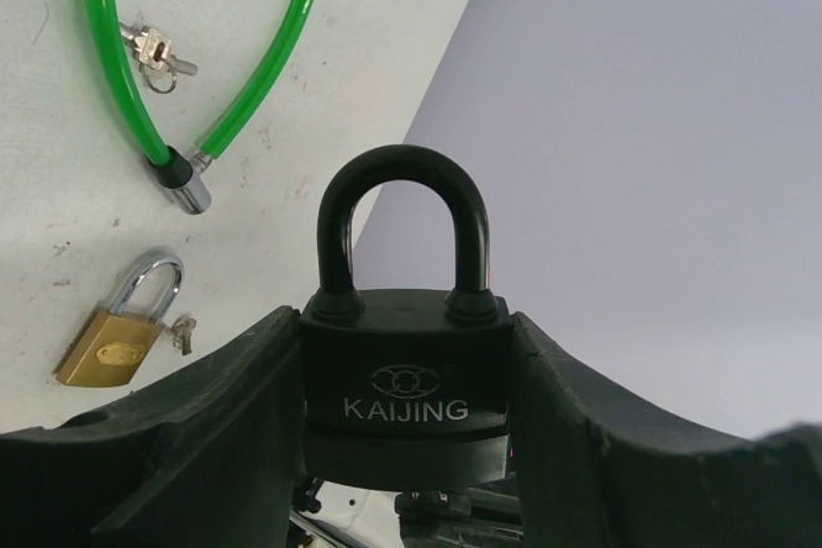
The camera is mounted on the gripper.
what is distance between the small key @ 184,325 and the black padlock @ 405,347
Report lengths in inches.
14.8in

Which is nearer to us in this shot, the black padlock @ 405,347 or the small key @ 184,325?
the black padlock

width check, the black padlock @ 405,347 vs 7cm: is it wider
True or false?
false

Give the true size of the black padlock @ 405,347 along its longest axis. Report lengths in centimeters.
8.7cm

